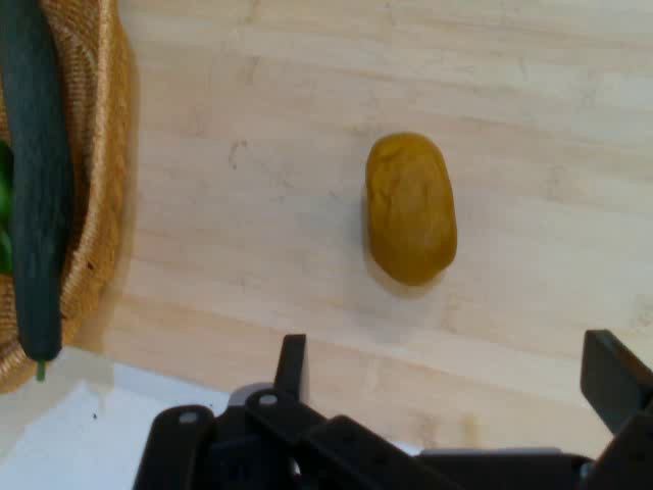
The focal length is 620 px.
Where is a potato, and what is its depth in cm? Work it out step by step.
Pixel: (410, 208)
Edge pixels: (405, 132), (414, 285)
Apparent size = √((414 - 405)² + (285 - 132)²) = 153 px
Physical size ≈ 9.3 cm
Depth = focal length · physical size / apparent size = 620 · 9.3 / 153 = 37.7 cm
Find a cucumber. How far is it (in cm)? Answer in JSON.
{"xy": [40, 184], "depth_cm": 38.8}
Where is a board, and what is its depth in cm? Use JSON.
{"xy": [255, 133], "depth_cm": 45.8}
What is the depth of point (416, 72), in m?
0.44
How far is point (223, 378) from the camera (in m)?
0.41
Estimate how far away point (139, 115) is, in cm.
48.1
